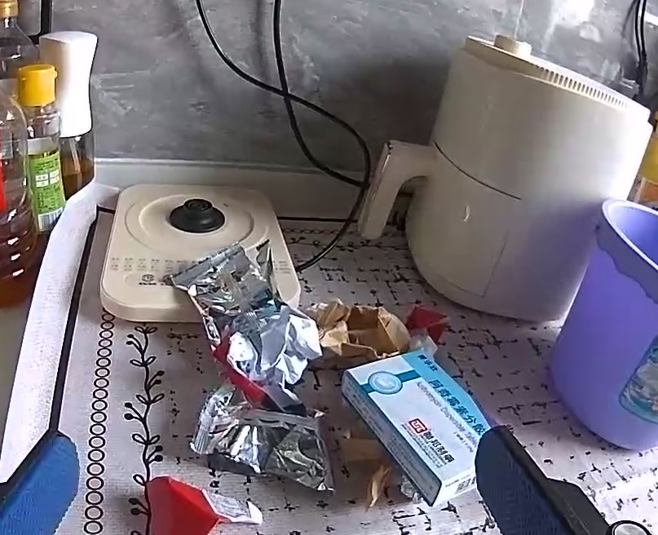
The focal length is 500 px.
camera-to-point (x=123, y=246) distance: 43.0 centimetres.
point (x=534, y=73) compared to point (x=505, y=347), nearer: Point (x=534, y=73).
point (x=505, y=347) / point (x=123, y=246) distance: 37.5 centimetres.
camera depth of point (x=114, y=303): 36.7 centimetres.
